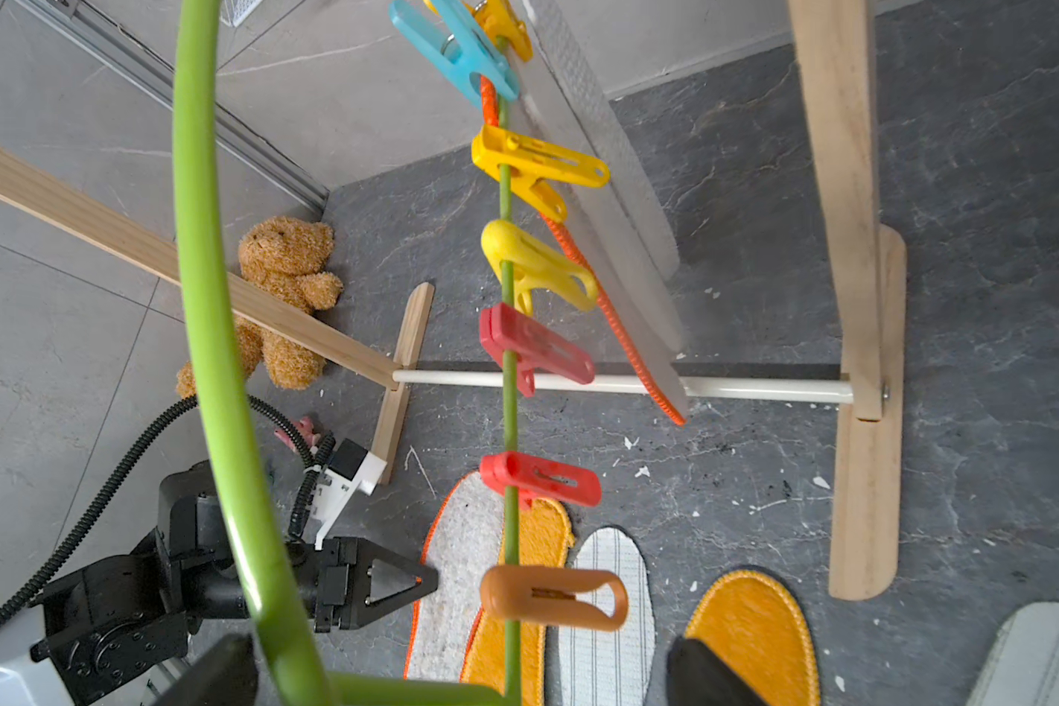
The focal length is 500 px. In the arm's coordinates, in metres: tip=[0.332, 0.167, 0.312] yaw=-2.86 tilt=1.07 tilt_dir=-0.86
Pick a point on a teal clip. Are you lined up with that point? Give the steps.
Teal clip: pixel (465, 54)
Going straight down, the gripper lands at: (754, 650)
Error right in the image ≈ -0.011 m
Error up in the image ≈ 0.193 m
Image right, in the arm's axes = (cos(yaw), sin(yaw)) = (cos(-2.86), sin(-2.86)) = (-0.961, -0.278)
Image up, in the arm's axes = (-sin(yaw), cos(yaw)) = (0.278, -0.961)
Move = error right · image right + error up · image up = -0.011 · (-0.961, -0.278) + 0.193 · (0.278, -0.961) = (0.064, -0.182) m
Target = tip + move = (0.332, 0.167) + (0.064, -0.182) = (0.396, -0.015) m
Length of the move = √(0.064² + (-0.182)²) = 0.193 m
Lined up (within 0.02 m)? 0.193 ≥ 0.02, so no
